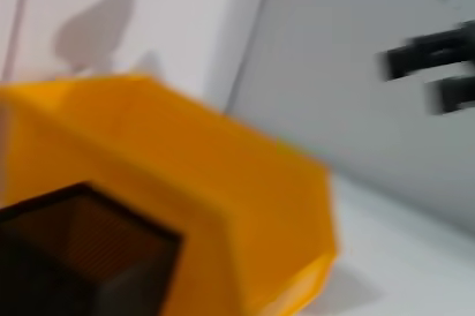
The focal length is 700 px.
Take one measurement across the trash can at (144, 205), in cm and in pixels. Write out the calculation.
True size ≈ 23.4 cm
Opposite edges: (9, 139), (318, 290)
Size in pixels = √((318 − 9)² + (290 − 139)²) = 344 px
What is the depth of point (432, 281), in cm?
66.9
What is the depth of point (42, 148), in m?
0.443
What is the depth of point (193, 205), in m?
0.408
